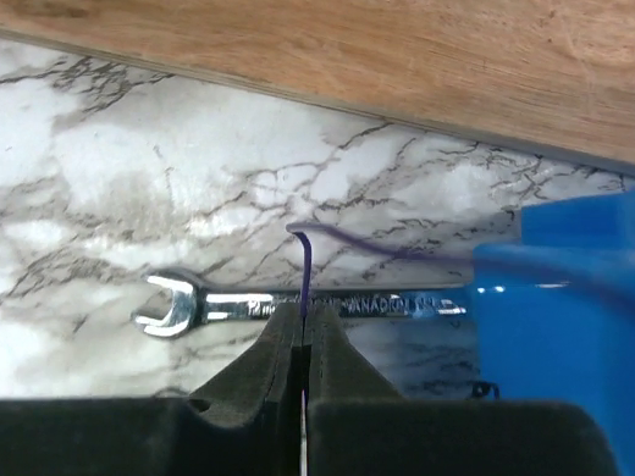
Input: Measure how far the point at [533, 471] and the point at [177, 76] are from each other. [millimeters] Digits only.
Output: 169
Input: In the actual world, the point at [48, 194] is how far from the point at [155, 286] in millimeters? Digits only.
Output: 50
Input: I want to know how far the point at [48, 194] is from the camera. [millimeters] Digits only.
Output: 170
Input: Of the point at [533, 471] and the point at [293, 234], which has the smaller depth?
Output: point at [533, 471]
Input: I need to know if the point at [177, 76] is closer than 400 millimetres to the camera. (yes/no)
Output: Yes
Input: Can you tell if the point at [399, 70] is more than 100 millimetres away from the camera? (yes/no)
Output: Yes
Input: What's the distance to the point at [155, 286] from the camera position in millimeters? Digits only.
Output: 169
Input: What's the camera's distance to the point at [255, 208] in millimeters? Digits only.
Output: 168
